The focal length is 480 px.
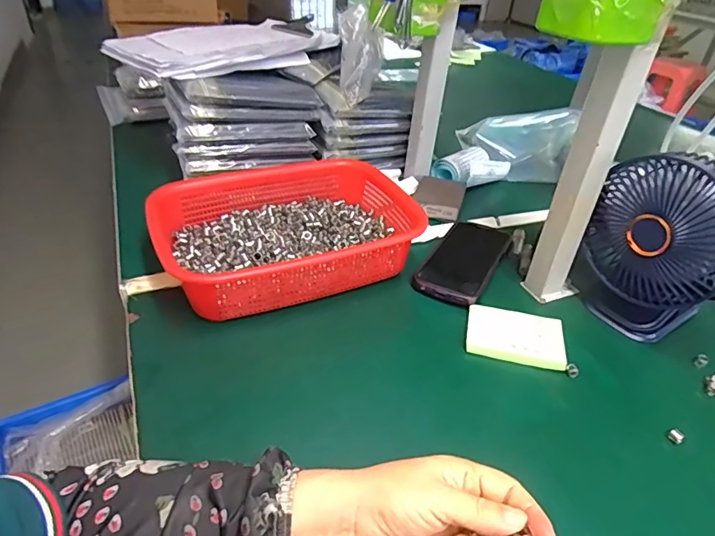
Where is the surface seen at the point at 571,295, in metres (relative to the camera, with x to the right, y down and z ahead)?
(0.254, 0.033, 0.574)

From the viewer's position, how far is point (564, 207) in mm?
492

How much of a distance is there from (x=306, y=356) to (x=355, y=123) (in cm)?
38.7

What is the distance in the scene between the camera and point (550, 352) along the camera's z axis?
1.568 feet

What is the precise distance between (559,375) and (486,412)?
9.1 centimetres

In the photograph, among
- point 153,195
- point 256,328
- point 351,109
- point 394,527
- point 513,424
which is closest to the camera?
point 394,527

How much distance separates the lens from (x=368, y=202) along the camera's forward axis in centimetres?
66.9

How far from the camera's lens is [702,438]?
1.383 ft

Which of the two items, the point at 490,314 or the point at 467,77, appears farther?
the point at 467,77

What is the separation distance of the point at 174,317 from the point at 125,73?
30.24 inches

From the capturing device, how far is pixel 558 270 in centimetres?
53.5

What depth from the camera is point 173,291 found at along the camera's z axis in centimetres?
52.9

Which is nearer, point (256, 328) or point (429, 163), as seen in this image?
point (256, 328)

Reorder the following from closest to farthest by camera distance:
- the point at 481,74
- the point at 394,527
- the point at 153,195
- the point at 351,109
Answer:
1. the point at 394,527
2. the point at 153,195
3. the point at 351,109
4. the point at 481,74

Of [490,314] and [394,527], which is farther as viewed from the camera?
[490,314]

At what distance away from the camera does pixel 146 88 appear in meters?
1.011

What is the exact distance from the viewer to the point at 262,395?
422mm

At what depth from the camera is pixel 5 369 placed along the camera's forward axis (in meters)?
1.728

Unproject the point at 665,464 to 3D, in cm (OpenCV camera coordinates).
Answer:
(25.4, 16.3, 39.8)

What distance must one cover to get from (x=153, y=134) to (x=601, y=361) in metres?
0.941

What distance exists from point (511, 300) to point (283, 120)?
405 millimetres

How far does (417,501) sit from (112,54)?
725 mm

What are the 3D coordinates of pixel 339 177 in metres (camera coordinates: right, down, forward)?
(-0.025, -0.123, 0.653)
